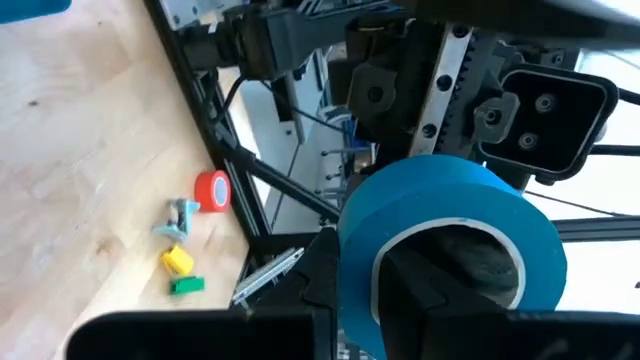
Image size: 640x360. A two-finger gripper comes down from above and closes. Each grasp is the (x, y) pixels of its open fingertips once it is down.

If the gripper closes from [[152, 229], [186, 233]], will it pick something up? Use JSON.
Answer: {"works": true}

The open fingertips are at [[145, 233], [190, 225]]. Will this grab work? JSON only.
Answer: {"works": true}

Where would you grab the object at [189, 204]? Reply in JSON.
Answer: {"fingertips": [[164, 214], [175, 279]]}

